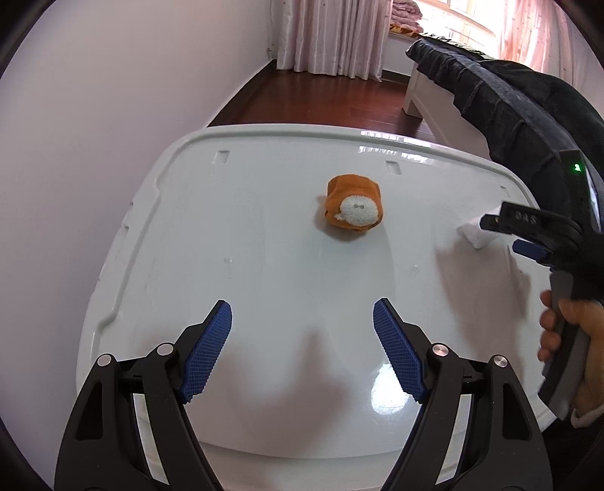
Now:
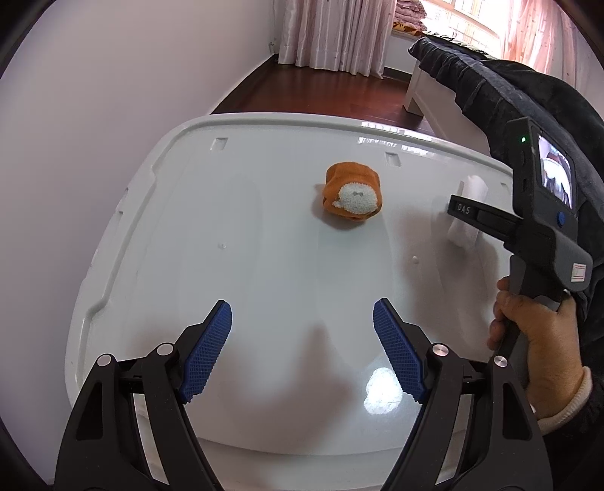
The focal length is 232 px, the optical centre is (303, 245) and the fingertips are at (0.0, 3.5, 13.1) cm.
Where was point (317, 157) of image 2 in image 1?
[317, 169]
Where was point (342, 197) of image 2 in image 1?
[344, 210]
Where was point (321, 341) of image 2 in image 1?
[318, 344]
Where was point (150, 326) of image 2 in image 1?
[158, 336]
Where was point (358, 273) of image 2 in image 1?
[360, 281]
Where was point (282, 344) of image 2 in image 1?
[284, 349]
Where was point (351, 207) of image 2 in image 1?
[352, 219]
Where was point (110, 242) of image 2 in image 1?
[117, 257]
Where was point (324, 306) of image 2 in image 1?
[326, 313]
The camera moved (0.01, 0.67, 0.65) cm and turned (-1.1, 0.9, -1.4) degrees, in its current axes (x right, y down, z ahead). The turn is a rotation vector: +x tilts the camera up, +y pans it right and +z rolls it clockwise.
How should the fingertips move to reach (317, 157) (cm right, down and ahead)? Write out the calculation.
Same point in image 1: (317, 169)
Lens distortion: small
With the camera's turn undone = (317, 169) rotated by (1.1, -0.9, 1.4) degrees = (315, 164)
Shift in y = 164 - 157 = 7 px, too small to triangulate
Estimated depth: about 26.0 cm
Right of the camera: about 1.6 cm
Down from the camera: about -10.4 cm
From the fingertips = (right, down, depth) - fingertips = (1.6, -10.4, 26.0) - (0.0, 3.5, 13.1) = (1.6, -13.9, 12.9) cm
Between the fingers? no
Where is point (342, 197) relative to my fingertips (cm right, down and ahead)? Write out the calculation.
Same point in image 1: (344, 210)
Lens distortion: small
With the camera's turn undone = (344, 210) rotated by (1.1, -0.9, 1.4) degrees = (341, 207)
Shift in y = 207 - 197 = 10 px
Pixels from centre = 207 - 245 = -38 px
Depth = (focal length * move down - pixels from centre * move ahead) / shift = (232 * 0.67 - (-38) * 0.65) / 10 = (155.44 - (-24.7)) / 10 = 180.14 / 10 = 18.0 cm
Right of the camera = (x - centre x) * depth / focal length = (342 - 303) * 18.0 / 232 = 3.0 cm
Down from the camera = (y - centre y) * depth / focal length = (197 - 245) * 18.0 / 232 = -3.7 cm
From the fingertips = (right, down, depth) - fingertips = (3.0, -3.7, 18.0) - (0.0, 3.5, 13.1) = (3.0, -7.2, 4.9) cm
Between the fingers? no
